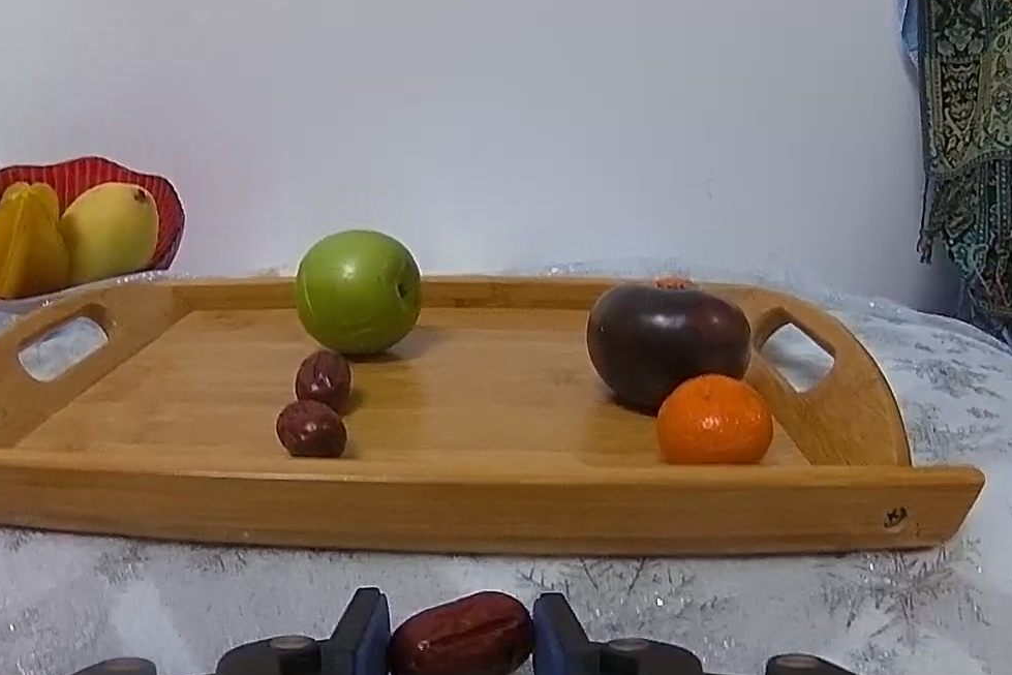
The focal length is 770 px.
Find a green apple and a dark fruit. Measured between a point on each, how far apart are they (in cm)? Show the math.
Green apple: at (358, 277), depth ~ 33.4 cm
Dark fruit: at (651, 338), depth ~ 27.8 cm
Gap in the image plane ~ 12.0 cm
Depth gap = 33.4 - 27.8 = 5.6 cm
Straight-line distance = sqrt(gap in the image plane**2 + depth gap**2) = sqrt(12.0**2 + 5.6**2) = 13.2 cm
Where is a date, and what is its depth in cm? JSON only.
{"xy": [456, 650], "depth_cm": 13.1}
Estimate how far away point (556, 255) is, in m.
0.740
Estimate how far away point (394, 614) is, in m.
0.199
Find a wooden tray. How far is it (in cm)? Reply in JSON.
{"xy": [490, 436], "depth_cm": 27.8}
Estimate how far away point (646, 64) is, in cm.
66.5
